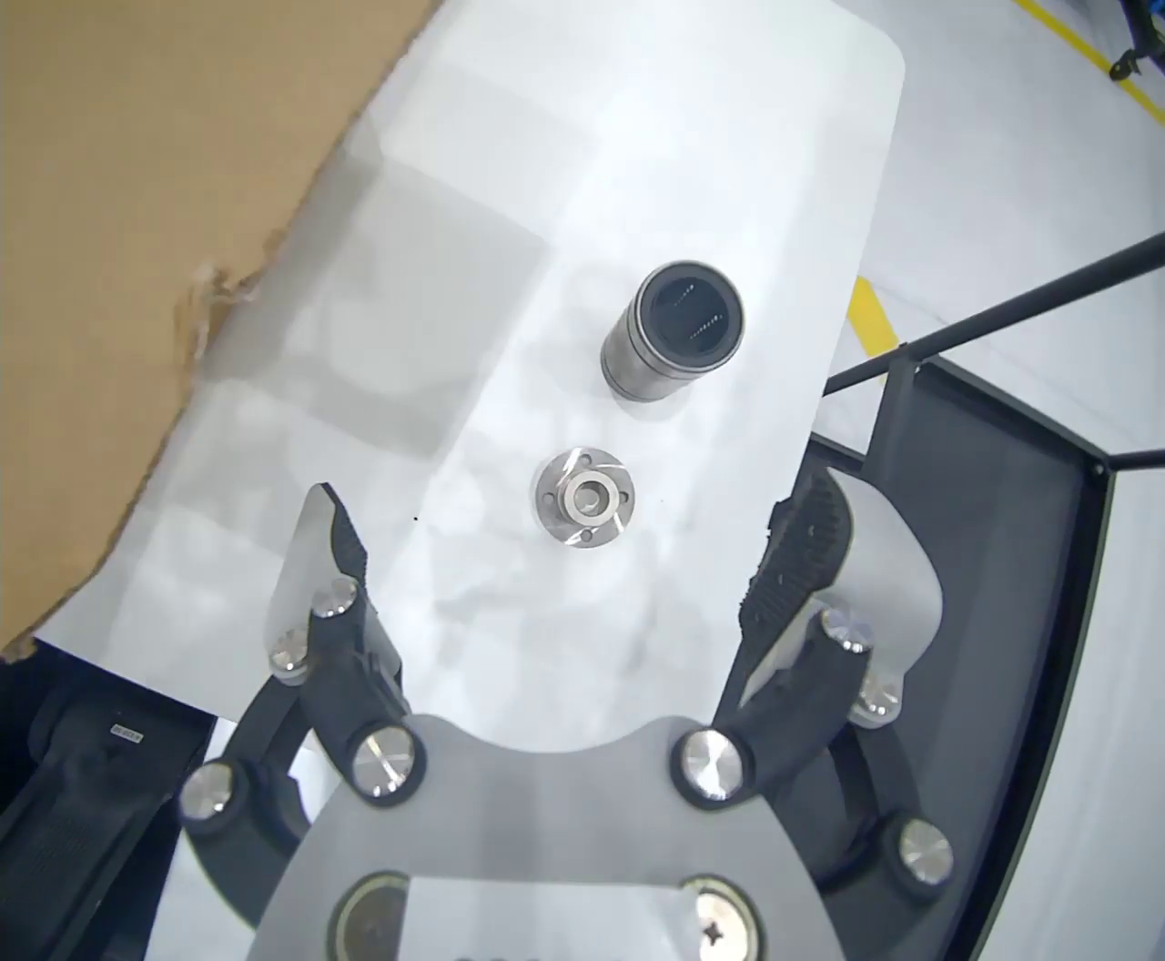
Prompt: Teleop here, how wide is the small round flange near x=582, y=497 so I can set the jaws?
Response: 58 millimeters

